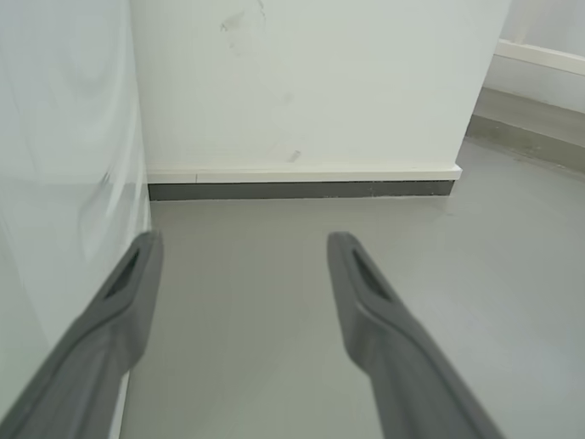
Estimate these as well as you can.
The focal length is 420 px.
### How far from the spot at pixel (x=458, y=71) is the spot at pixel (x=97, y=337)? In inches, please. Roughly is fine.
Roughly 36 in.

### How far from the spot at pixel (x=298, y=87) is the spot at pixel (x=499, y=410)? In inches, please. Roughly is fine.
Roughly 25 in.

### How far from the spot at pixel (x=150, y=424) is the spot at pixel (x=155, y=215)? In inches, please. Roughly is fine.
Roughly 18 in.

### closest to cam between the spot at pixel (x=150, y=424) and the spot at pixel (x=458, y=71)?
It's the spot at pixel (x=150, y=424).

